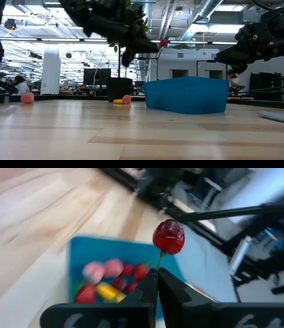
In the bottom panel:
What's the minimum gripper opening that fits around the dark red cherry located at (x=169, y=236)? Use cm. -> Approximately 2.3cm
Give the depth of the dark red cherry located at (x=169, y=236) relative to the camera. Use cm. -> Approximately 10.2cm
